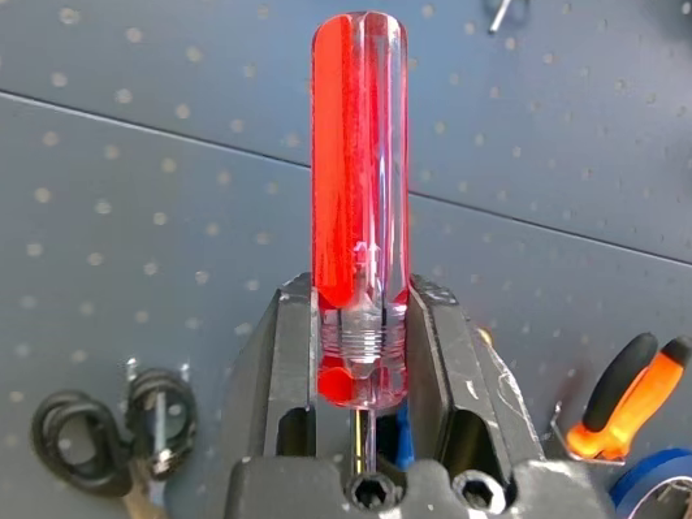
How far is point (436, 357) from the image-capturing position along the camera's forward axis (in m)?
0.091

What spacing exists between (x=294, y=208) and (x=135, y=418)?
118 millimetres

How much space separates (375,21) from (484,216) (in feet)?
0.615

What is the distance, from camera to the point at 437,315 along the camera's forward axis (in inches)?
4.03

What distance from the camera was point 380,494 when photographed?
0.209ft

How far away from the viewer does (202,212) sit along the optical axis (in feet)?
0.764

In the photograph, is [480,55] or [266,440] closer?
[266,440]

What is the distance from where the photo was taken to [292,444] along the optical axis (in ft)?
0.263

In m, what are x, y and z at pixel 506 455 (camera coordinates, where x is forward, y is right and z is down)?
(0.070, 0.022, 0.027)

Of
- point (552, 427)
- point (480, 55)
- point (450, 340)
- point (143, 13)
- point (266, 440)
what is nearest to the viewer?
point (266, 440)

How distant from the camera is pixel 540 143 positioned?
28.3cm

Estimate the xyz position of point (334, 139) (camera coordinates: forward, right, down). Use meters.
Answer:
(0.113, -0.003, -0.026)

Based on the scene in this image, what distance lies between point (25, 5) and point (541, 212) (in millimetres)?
266

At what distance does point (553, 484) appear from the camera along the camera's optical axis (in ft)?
0.207

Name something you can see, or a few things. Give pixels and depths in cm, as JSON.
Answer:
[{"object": "slim red-handled screwdriver", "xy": [360, 199], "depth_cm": 11.2}, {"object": "blue tape roll", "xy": [664, 513], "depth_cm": 40.8}]

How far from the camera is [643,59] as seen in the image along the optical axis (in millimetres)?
290

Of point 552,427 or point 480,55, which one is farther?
point 552,427

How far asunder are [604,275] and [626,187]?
0.179ft
